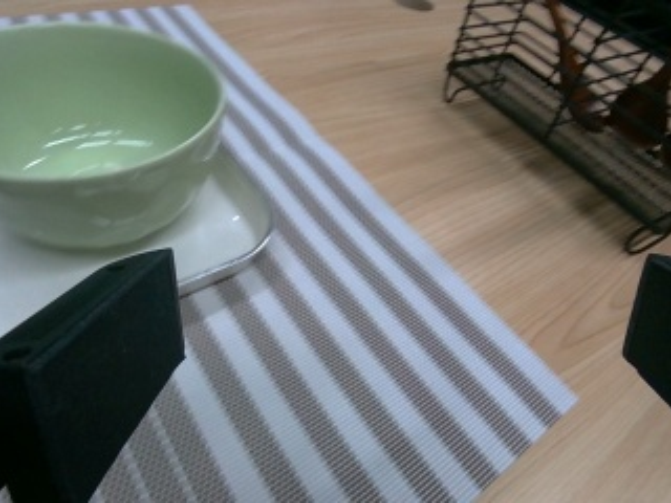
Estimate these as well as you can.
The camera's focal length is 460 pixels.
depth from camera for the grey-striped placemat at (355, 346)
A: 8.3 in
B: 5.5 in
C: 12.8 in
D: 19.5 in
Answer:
A: 8.3 in
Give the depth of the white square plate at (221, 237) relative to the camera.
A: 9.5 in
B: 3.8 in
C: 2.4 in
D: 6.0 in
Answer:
A: 9.5 in
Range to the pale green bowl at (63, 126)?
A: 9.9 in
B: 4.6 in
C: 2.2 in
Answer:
A: 9.9 in
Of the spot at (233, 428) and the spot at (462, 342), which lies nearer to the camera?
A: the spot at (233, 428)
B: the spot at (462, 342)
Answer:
A: the spot at (233, 428)
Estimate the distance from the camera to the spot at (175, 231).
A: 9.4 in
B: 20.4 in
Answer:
A: 9.4 in
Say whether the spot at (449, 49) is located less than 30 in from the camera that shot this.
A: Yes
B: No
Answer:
A: Yes
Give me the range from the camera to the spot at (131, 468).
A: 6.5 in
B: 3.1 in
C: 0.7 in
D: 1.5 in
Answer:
A: 6.5 in
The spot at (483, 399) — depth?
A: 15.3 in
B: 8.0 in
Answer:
B: 8.0 in
